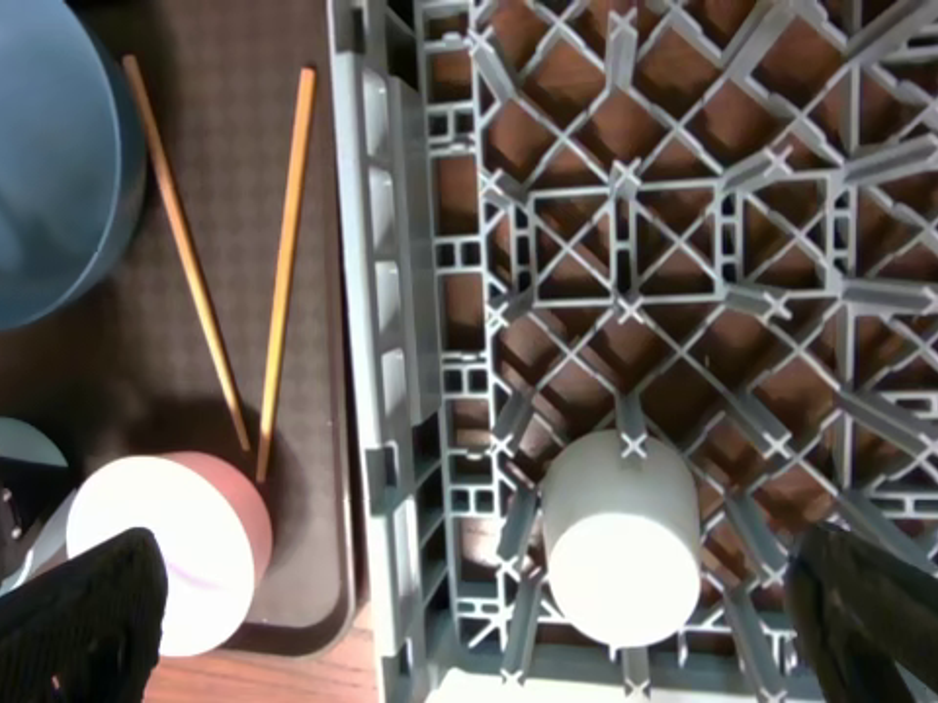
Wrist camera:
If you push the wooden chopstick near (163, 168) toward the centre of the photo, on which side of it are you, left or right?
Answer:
left
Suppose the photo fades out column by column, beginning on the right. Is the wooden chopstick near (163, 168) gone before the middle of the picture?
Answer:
no
